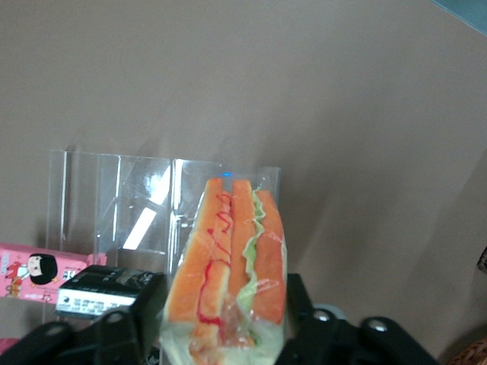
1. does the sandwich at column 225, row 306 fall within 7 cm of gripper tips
yes
